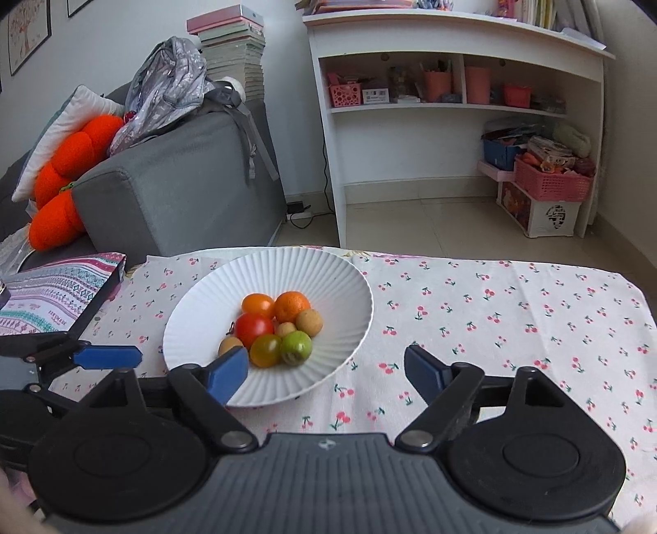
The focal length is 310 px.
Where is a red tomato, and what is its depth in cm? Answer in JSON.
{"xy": [249, 325], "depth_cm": 27.6}
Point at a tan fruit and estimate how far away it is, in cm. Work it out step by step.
Pixel: (308, 321)
Opposite edges: (298, 314), (321, 328)
Apparent span = sqrt((321 - 298)**2 + (328 - 314)**2) = 27 px
Real span ~ 2.5 cm
Distance from the camera = focal length * real span / apparent span = 310 * 2.5 / 27 = 28.7 cm
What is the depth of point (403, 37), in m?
0.585
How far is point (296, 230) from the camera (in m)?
1.185
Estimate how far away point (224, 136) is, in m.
0.679
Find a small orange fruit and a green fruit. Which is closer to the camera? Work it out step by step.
Small orange fruit: pixel (290, 303), depth ~ 29.2 cm
Green fruit: pixel (297, 344), depth ~ 24.2 cm
Compare the depths: 24.2 < 29.2
Answer: green fruit
